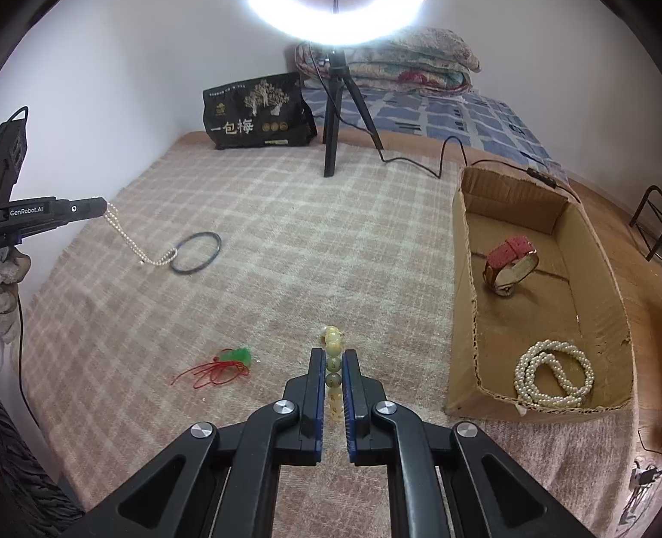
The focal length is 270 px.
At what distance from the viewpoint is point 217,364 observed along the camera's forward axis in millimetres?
196

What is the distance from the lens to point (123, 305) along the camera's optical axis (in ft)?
0.810

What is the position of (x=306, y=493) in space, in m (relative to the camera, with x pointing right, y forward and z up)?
(-0.016, 0.129, -0.150)

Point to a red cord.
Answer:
(224, 365)

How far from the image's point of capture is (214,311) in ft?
0.764

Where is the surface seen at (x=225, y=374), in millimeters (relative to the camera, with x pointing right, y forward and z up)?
(-87, 192, -85)

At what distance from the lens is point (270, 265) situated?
0.267 meters

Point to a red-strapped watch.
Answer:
[509, 267]

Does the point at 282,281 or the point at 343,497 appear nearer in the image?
the point at 343,497

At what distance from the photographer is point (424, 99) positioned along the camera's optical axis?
812mm

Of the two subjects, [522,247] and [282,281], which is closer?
[522,247]

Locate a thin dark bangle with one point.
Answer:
(195,252)

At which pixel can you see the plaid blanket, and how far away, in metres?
[282, 263], 0.268 metres

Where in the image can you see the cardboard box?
[463,289]

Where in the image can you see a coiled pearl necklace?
(553,374)

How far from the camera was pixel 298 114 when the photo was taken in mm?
425

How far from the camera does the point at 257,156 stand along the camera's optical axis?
45.5cm

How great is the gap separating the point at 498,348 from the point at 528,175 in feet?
1.338

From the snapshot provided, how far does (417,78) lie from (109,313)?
1.185 meters

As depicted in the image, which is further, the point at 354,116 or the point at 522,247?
the point at 354,116

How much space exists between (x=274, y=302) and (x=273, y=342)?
0.132 feet

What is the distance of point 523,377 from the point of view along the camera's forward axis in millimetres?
154

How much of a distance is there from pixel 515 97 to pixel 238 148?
1507 millimetres
